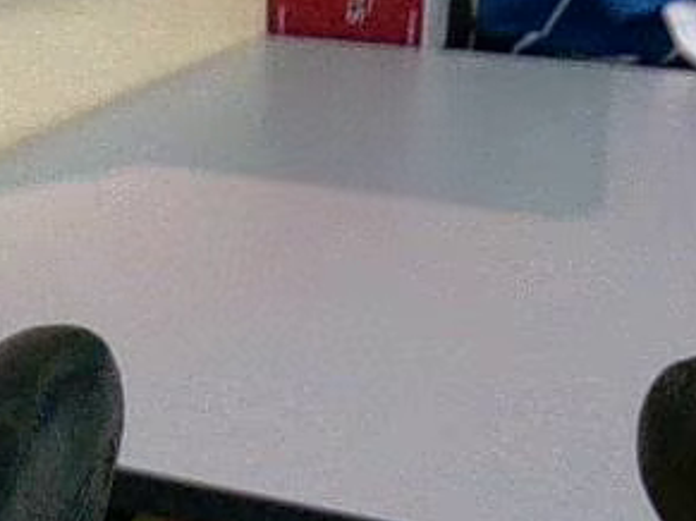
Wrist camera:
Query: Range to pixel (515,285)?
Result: The camera is 39.1 cm from pixel (515,285).
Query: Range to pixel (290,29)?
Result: The camera is 96.2 cm from pixel (290,29).
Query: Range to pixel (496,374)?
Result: The camera is 32.1 cm from pixel (496,374).
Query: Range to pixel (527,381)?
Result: The camera is 31.9 cm from pixel (527,381).
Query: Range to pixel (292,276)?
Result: The camera is 38.6 cm from pixel (292,276).
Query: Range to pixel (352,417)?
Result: The camera is 28.6 cm from pixel (352,417).
